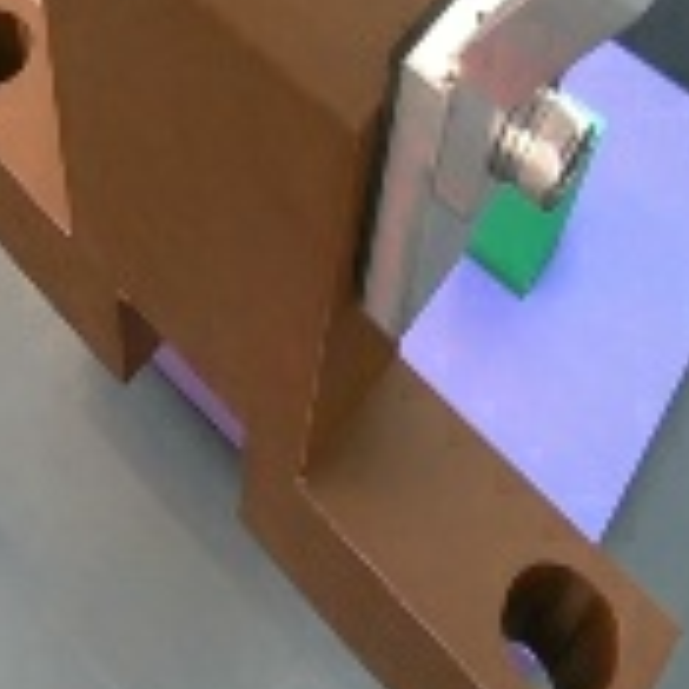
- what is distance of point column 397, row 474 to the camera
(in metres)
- 0.163 m.
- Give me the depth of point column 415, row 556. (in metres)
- 0.157 m.
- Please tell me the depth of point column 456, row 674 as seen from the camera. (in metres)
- 0.153 m.
